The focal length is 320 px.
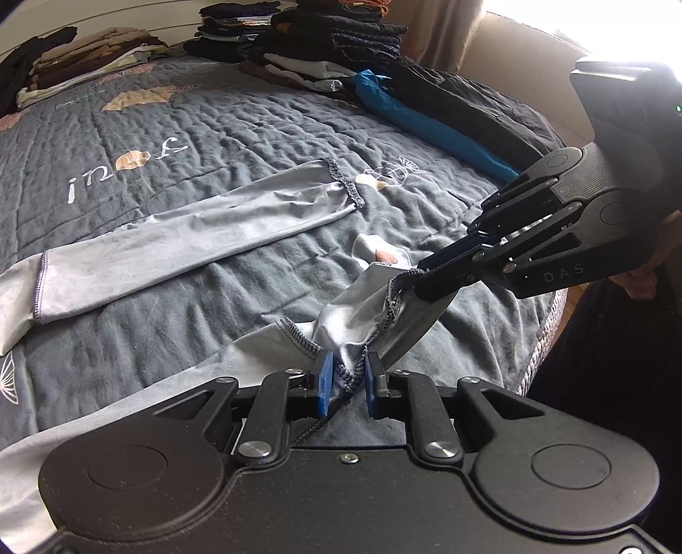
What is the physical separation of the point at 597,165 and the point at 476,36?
4.831ft

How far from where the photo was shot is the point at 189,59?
3.086ft

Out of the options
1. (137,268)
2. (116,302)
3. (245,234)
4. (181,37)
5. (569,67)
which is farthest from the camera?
(181,37)

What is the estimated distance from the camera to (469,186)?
0.45 meters

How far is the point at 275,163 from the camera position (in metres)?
0.41

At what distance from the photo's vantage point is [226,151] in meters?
0.41

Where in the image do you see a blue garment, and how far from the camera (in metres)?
[426, 124], 0.539 metres

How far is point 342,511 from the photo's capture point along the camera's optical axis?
1.75 inches

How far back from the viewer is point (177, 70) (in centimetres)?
79.2

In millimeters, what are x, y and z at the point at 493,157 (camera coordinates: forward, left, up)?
(498, -257, 222)

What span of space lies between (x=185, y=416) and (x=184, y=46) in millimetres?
1679

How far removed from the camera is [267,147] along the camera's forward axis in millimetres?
430

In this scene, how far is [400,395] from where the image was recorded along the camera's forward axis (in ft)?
0.32

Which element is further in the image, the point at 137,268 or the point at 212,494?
the point at 137,268

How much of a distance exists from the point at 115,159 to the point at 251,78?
53.1cm

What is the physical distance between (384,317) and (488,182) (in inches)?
16.00

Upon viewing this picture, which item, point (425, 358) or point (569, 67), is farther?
point (569, 67)

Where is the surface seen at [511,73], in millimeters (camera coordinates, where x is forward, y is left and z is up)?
(1052, -717, 923)
